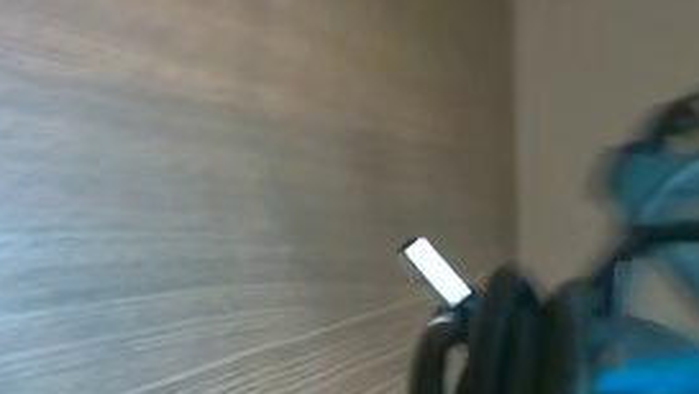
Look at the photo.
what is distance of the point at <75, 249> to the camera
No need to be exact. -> 31 centimetres.
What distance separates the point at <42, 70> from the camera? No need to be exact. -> 29 centimetres.
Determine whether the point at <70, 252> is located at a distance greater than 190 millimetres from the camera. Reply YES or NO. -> YES.
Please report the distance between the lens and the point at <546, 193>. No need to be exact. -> 93 centimetres.
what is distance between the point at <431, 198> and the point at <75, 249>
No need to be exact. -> 39 centimetres.
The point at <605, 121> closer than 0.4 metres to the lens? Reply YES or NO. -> NO.
